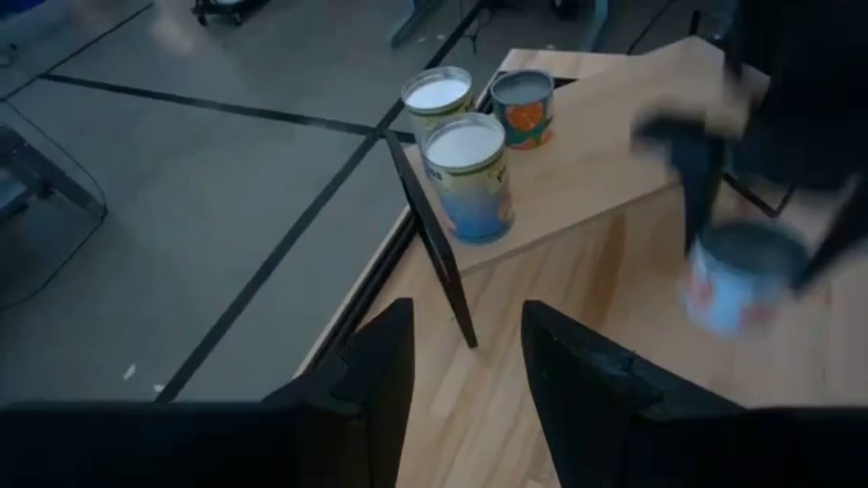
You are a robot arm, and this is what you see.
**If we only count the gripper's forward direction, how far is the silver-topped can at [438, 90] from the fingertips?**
334 mm.

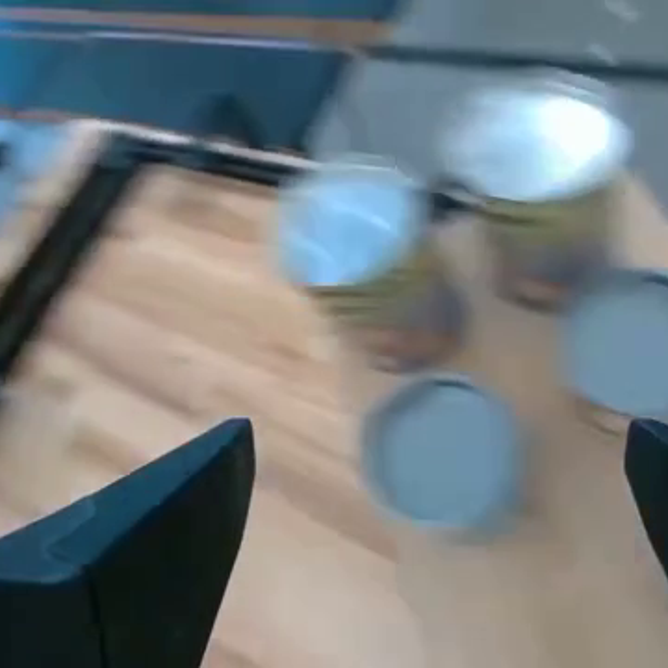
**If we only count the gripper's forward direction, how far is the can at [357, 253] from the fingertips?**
153 mm.

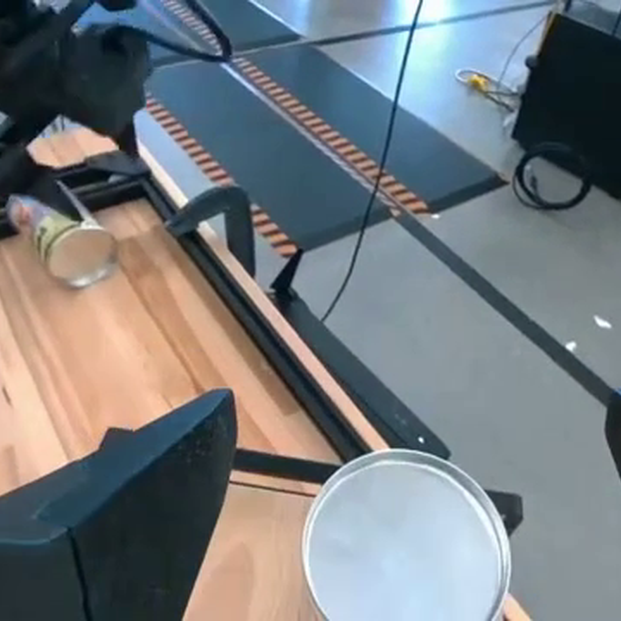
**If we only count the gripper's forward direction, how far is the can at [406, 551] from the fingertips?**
47 mm.

